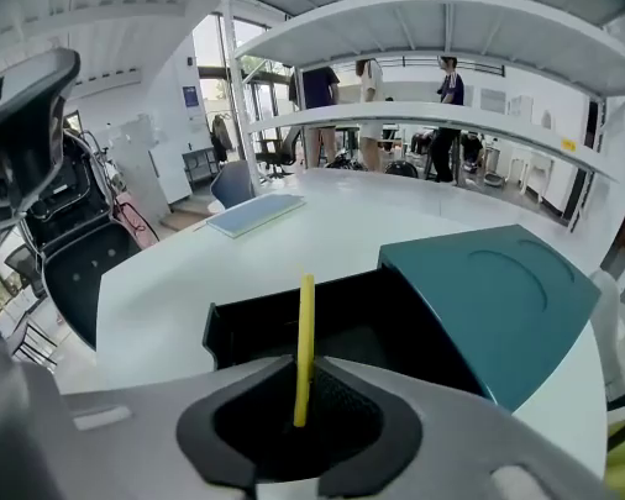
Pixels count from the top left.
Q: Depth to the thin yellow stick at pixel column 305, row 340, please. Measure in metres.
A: 0.103 m
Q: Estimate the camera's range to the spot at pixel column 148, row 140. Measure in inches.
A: 94.5 in
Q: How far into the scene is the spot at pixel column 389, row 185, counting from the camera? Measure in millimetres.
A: 974 mm
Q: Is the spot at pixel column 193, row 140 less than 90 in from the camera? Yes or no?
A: No
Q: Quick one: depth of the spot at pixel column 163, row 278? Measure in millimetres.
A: 275 mm
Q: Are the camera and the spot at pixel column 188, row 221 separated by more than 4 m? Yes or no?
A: No
